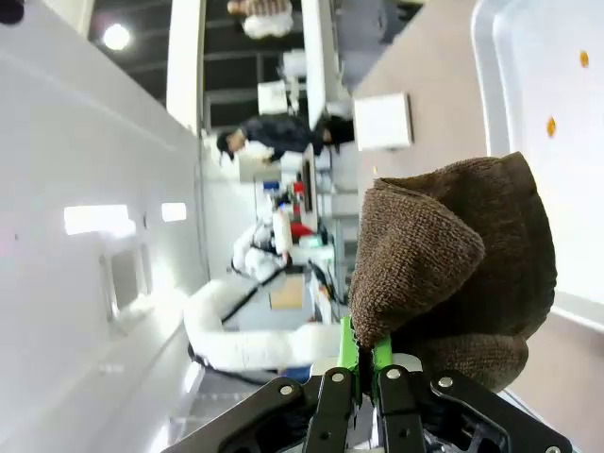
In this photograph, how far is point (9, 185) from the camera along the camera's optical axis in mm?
1464

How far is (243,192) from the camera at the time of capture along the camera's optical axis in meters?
6.052

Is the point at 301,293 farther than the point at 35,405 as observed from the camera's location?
Yes

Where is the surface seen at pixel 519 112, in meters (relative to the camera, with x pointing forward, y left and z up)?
(0.314, -0.250, 0.140)

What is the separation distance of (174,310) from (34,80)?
3.373m

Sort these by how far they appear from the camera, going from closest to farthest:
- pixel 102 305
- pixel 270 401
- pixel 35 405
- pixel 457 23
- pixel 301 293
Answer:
pixel 270 401 → pixel 457 23 → pixel 35 405 → pixel 102 305 → pixel 301 293

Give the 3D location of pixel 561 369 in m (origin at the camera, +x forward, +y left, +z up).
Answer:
(0.259, -0.270, -0.135)

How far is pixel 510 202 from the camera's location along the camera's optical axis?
0.121 meters

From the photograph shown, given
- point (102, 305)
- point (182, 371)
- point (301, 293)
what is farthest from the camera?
point (182, 371)

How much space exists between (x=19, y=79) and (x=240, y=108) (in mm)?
5035

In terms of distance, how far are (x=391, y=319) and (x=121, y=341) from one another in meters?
3.216

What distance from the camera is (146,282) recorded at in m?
3.505

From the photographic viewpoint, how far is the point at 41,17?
150.2 cm

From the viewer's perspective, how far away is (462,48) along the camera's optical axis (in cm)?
40.3

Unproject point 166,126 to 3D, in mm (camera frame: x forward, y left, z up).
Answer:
(4469, 1844, 1557)

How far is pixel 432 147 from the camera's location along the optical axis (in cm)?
55.2

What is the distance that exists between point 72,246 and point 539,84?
8.826ft

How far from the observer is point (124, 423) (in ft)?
8.036

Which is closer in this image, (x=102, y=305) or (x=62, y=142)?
(x=62, y=142)

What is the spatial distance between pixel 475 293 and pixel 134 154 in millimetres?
3847

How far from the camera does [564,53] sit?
21.9cm

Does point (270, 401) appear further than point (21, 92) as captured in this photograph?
No

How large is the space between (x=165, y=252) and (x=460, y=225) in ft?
14.594
